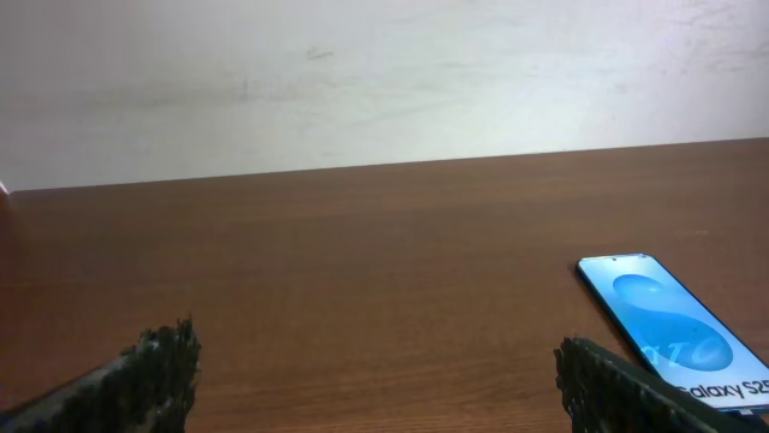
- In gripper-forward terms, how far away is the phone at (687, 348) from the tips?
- 144 mm in the pointing direction.
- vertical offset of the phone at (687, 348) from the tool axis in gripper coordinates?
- Shift 140 mm down.
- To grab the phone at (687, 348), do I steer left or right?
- Right, that's it.
